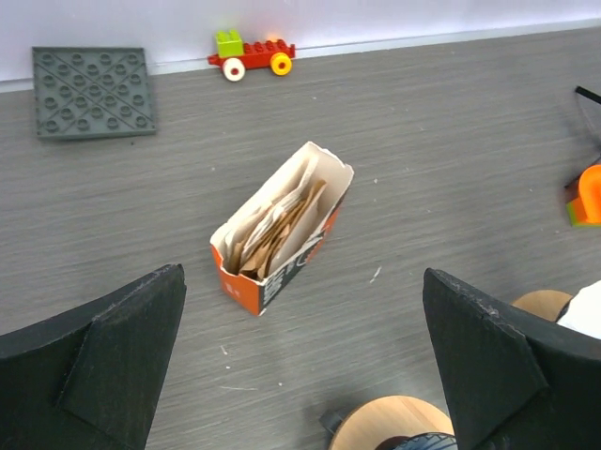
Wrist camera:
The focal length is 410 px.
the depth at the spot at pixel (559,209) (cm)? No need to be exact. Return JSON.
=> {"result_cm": 53}
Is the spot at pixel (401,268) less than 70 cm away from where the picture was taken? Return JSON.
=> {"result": true}
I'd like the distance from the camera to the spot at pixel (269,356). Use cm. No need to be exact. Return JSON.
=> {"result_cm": 42}
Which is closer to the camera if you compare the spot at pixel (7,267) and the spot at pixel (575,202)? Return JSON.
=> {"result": "spot at pixel (7,267)"}
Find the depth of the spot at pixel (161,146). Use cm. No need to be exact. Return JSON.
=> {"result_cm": 50}
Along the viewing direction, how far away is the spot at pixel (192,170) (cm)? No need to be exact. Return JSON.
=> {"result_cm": 49}
